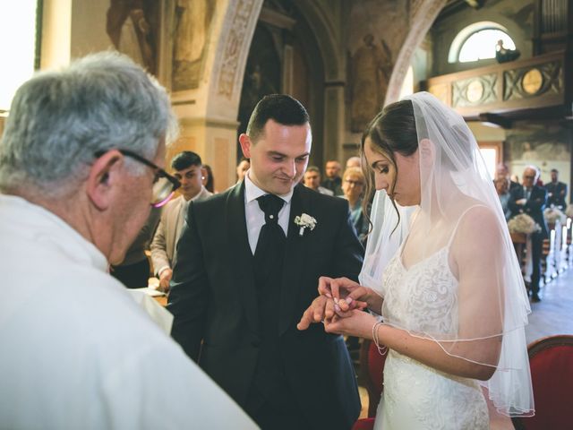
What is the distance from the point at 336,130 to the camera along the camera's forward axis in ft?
40.5

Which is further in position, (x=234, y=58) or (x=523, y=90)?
(x=523, y=90)

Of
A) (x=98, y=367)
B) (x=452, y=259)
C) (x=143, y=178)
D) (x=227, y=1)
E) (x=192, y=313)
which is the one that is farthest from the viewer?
(x=227, y=1)

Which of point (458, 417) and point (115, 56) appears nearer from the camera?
point (115, 56)

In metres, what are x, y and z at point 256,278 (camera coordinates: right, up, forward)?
(-0.12, -0.25, 2.05)

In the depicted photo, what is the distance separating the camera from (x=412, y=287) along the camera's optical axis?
1.79 meters

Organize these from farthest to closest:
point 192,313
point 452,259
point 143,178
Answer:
point 192,313, point 452,259, point 143,178

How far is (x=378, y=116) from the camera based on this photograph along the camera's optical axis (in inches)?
75.7

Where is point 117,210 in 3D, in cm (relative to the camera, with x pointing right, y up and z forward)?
(-36, 1, 108)

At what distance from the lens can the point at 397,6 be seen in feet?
37.4

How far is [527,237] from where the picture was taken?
8.19 m

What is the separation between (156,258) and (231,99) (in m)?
4.55

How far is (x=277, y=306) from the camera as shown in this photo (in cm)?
203

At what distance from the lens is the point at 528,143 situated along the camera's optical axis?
58.8ft

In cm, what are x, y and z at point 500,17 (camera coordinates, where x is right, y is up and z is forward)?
(737, 678, 1748)

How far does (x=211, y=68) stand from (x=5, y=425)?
722 cm

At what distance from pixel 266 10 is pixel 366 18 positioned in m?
2.41

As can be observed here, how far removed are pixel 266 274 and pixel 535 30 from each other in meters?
17.7

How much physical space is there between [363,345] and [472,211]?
1.13 metres

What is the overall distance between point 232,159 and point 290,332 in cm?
656

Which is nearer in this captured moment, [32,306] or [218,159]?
[32,306]

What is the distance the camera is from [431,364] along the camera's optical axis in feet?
5.28

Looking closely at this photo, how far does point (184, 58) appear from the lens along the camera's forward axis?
7848mm
